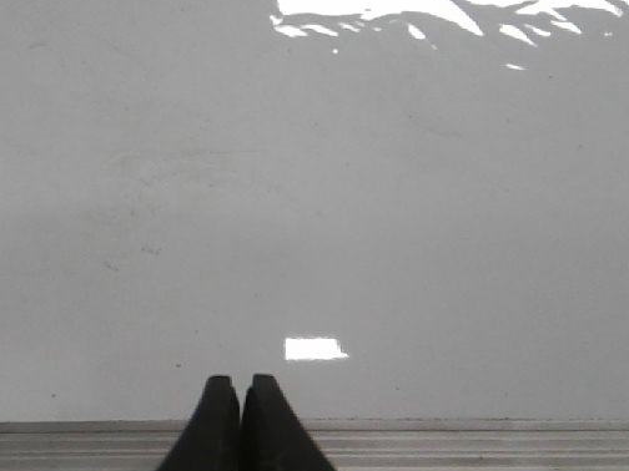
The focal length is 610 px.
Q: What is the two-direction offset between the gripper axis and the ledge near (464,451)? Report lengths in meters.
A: right 0.063 m, down 0.041 m
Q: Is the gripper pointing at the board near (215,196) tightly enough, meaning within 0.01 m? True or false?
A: false
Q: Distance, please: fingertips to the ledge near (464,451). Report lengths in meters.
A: about 0.086 m
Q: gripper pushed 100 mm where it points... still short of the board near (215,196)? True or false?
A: false
